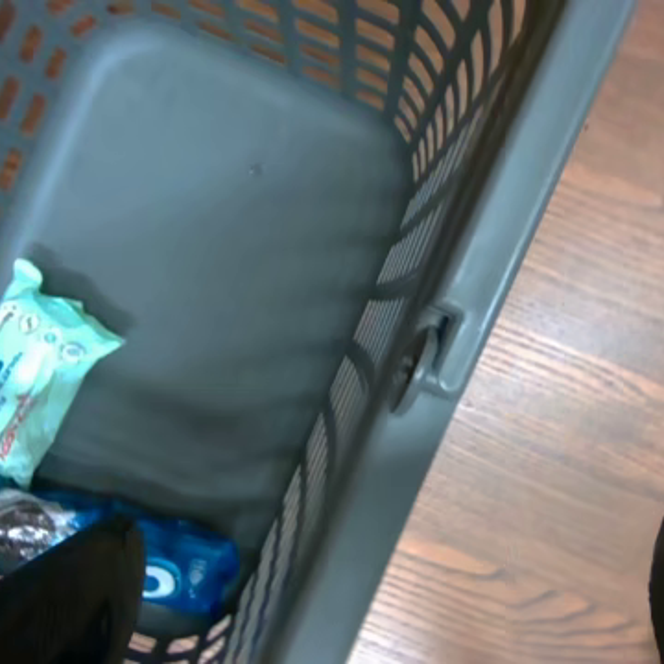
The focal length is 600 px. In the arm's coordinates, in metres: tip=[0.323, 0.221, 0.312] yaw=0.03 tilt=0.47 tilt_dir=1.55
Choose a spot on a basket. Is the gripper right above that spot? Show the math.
Basket: at (498, 203)
Spot straight below the gripper: (380, 483)
Error right in the image ≈ 0.026 m
Error up in the image ≈ 0.063 m
Image right, in the arm's axes = (cos(yaw), sin(yaw)) = (cos(0.03), sin(0.03)) = (1.000, 0.030)
Image up, in the arm's axes = (-sin(yaw), cos(yaw)) = (-0.030, 1.000)
Move = error right · image right + error up · image up = 0.026 · (1.000, 0.030) + 0.063 · (-0.030, 1.000) = (0.024, 0.064) m
Goal = tip + move = (0.323, 0.221) + (0.024, 0.064) = (0.347, 0.285) m
Distance to move = √(0.024² + 0.064²) = 0.068 m
Lined up (within 0.02 m)? 0.068 ≥ 0.02, so no
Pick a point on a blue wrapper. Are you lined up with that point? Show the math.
Blue wrapper: at (181, 565)
Spot straight below the gripper: (380, 483)
Error right in the image ≈ -0.114 m
Error up in the image ≈ -0.099 m
Image right, in the arm's axes = (cos(yaw), sin(yaw)) = (cos(0.03), sin(0.03)) = (1.000, 0.030)
Image up, in the arm's axes = (-sin(yaw), cos(yaw)) = (-0.030, 1.000)
Move = error right · image right + error up · image up = -0.114 · (1.000, 0.030) + (-0.099) · (-0.030, 1.000) = (-0.111, -0.102) m
Goal = tip + move = (0.323, 0.221) + (-0.111, -0.102) = (0.212, 0.119) m
Distance to move = √((-0.111)² + (-0.102)²) = 0.151 m
Lined up (within 0.02 m)? 0.151 ≥ 0.02, so no
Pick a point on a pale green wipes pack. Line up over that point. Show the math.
Pale green wipes pack: at (13, 379)
Spot straight below the gripper: (380, 483)
Error right in the image ≈ -0.213 m
Error up in the image ≈ 0.010 m
Image right, in the arm's axes = (cos(yaw), sin(yaw)) = (cos(0.03), sin(0.03)) = (1.000, 0.030)
Image up, in the arm's axes = (-sin(yaw), cos(yaw)) = (-0.030, 1.000)
Move = error right · image right + error up · image up = -0.213 · (1.000, 0.030) + 0.010 · (-0.030, 1.000) = (-0.213, 0.004) m
Goal = tip + move = (0.323, 0.221) + (-0.213, 0.004) = (0.110, 0.225) m
Distance to move = √((-0.213)² + 0.004²) = 0.213 m
Lined up before moving (within 0.02 m)? 0.213 ≥ 0.02, so no
